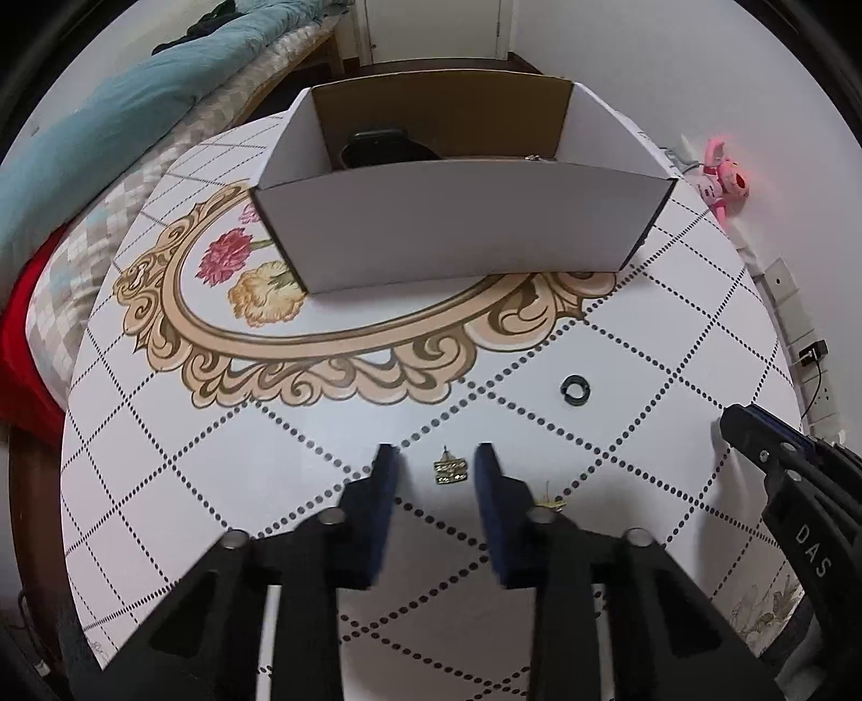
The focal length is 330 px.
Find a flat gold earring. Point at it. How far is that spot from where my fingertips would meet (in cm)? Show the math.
Where the fingertips would meet: at (433, 452), depth ≈ 13.1 cm
Flat gold earring: at (451, 471), depth ≈ 12.6 cm
Ahead = object depth − fingertip depth = 12.6 − 13.1 = -0.5 cm
Right of the fingertips ≈ 0.7 cm
Down from the fingertips ≈ 0.6 cm
Total distance = √(ahead² + right² + down²) = √((-0.5)² + 0.7² + 0.6²) = 1.0 cm
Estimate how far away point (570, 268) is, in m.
0.159
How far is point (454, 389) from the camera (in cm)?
13.9
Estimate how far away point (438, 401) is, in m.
0.137
